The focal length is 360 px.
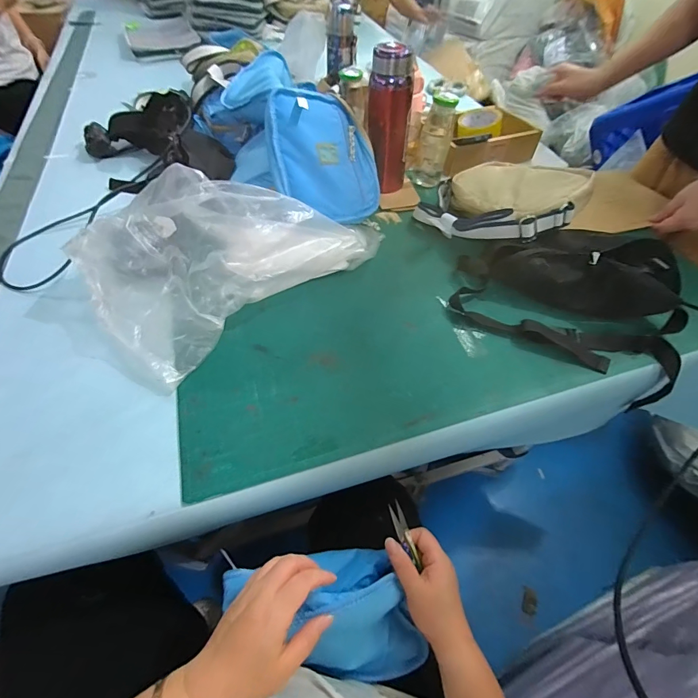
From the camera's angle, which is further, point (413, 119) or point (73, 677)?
point (413, 119)

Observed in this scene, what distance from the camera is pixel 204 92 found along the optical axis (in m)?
0.82

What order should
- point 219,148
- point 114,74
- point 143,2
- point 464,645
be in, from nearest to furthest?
point 464,645 < point 219,148 < point 114,74 < point 143,2

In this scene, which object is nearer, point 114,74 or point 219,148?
point 219,148

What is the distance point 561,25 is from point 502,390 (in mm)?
2206

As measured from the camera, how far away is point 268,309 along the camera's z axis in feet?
1.83

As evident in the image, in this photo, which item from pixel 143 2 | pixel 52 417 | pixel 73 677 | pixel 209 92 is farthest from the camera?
pixel 143 2

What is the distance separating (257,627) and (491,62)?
258.5cm

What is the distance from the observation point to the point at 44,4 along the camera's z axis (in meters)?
1.66

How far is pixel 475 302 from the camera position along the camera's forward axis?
0.58 meters

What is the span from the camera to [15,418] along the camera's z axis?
1.436ft

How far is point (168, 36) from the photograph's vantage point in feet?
4.13

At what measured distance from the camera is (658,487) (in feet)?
3.49

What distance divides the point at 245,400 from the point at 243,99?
22.98 inches

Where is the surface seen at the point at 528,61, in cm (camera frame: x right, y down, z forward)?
(91.3, -146.7, 184.8)

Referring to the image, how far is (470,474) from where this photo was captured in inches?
44.94

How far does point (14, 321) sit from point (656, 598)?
1339 millimetres

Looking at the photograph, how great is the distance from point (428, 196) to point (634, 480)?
1.08 m

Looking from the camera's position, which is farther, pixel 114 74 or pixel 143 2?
pixel 143 2

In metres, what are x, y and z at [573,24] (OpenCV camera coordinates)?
(1.062, -1.535, 1.714)

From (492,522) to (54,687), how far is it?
1.05 m

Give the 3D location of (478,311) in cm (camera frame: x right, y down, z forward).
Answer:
(19.9, -5.8, 56.0)

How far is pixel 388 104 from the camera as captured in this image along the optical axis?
650 millimetres
